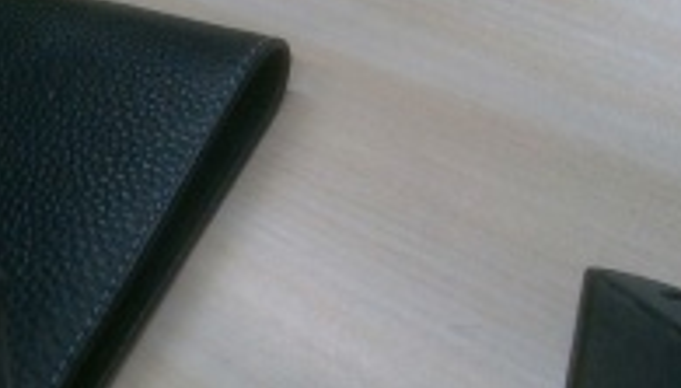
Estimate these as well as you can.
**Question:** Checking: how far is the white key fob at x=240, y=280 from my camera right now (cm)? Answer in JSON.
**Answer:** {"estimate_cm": null}

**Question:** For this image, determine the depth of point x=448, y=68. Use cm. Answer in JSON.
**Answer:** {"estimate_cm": 18.1}

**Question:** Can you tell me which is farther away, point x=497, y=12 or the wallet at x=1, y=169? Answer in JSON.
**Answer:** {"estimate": "point x=497, y=12"}

